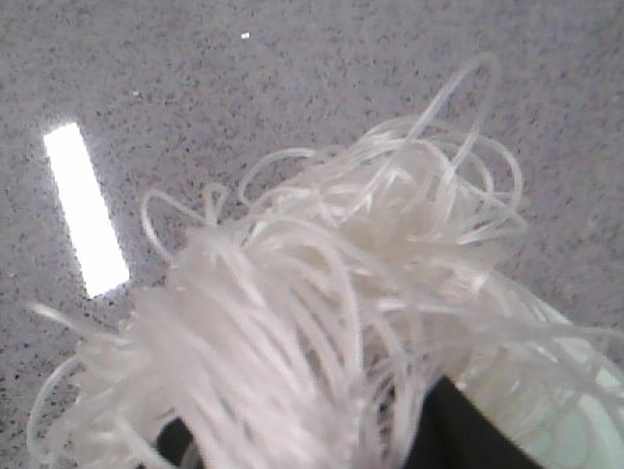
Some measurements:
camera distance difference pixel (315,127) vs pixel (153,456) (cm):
30
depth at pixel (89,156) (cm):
40
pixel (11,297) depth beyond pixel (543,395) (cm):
14
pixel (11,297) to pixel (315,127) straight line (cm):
19
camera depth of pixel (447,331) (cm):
12
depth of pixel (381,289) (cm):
12
